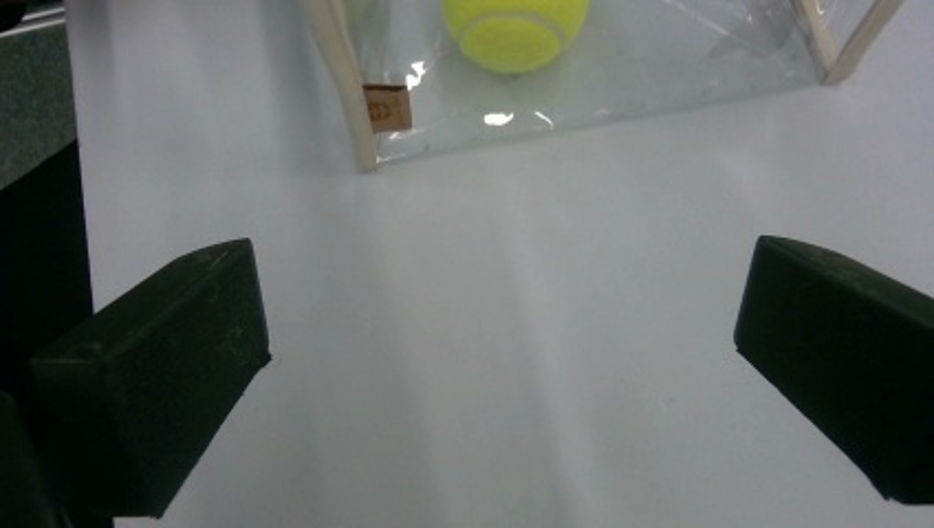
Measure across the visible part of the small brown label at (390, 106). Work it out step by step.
Actual span ~ 1.6 cm
Endpoints: (368, 109), (407, 105)
Span in the image = sqrt((407 - 368)**2 + (109 - 105)**2) = 39 px
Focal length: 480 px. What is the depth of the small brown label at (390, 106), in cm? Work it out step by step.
Distance from the camera = focal length * actual span / span in the image = 480 * 1.6 / 39 = 19.7 cm
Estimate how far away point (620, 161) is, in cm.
23.7
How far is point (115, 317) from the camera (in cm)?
6.3
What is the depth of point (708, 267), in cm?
22.4
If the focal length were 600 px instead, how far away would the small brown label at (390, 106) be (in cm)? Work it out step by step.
Distance from the camera = focal length * actual span / span in the image = 600 * 1.6 / 39 = 24.6 cm
